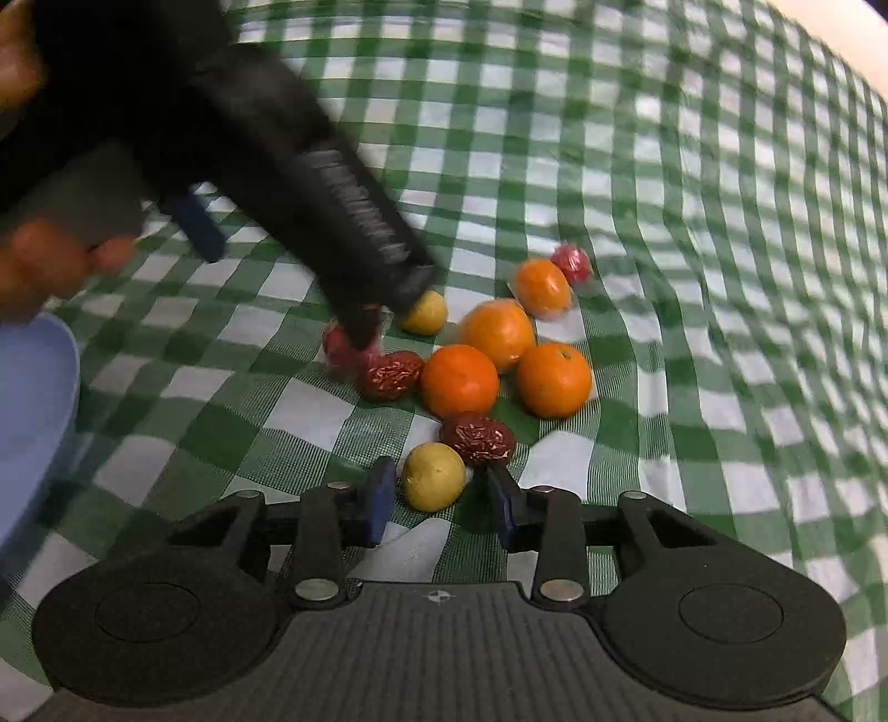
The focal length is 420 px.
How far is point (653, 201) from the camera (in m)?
0.38
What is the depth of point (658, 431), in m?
0.20
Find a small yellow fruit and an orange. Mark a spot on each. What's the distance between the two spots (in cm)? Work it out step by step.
Small yellow fruit: pixel (433, 480), depth ≈ 14.5 cm
Orange: pixel (553, 377), depth ≈ 19.0 cm
Gap across the image ≈ 6.6 cm
Depth gap = 19.0 - 14.5 = 4.5 cm
Straight-line distance = √(gap across the image² + depth gap²) = √(6.6² + 4.5²) = 8.0 cm
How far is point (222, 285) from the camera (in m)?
0.25
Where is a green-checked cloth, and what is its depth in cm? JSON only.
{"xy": [695, 141], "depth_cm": 37.3}
